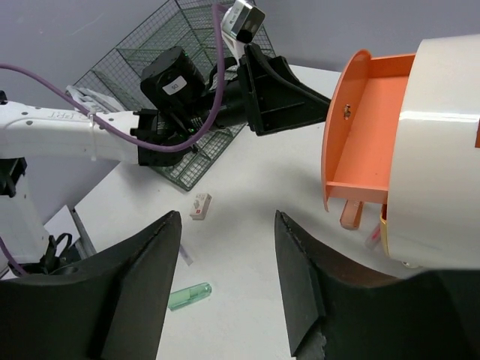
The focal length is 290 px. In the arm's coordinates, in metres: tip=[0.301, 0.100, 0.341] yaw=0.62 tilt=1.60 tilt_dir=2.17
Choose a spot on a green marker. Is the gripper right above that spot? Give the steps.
Green marker: pixel (182, 298)
Going straight down, the gripper lands at: (340, 350)
Gap right in the image ≈ -0.250 m
Gap up in the image ≈ 0.102 m
Image right, in the arm's axes = (cos(yaw), sin(yaw)) = (cos(0.62), sin(0.62)) = (0.814, 0.581)
Image up, in the arm's axes = (-sin(yaw), cos(yaw)) = (-0.581, 0.814)
Move = gap right × image right + gap up × image up = -0.250 × (0.814, 0.581) + 0.102 × (-0.581, 0.814) = (-0.263, -0.062) m
Target = tip + move = (0.301, 0.100) + (-0.263, -0.062) = (0.038, 0.038) m
Distance to move = √((-0.263)² + (-0.062)²) = 0.270 m
Lined up (within 0.02 m)? 0.270 ≥ 0.02, so no
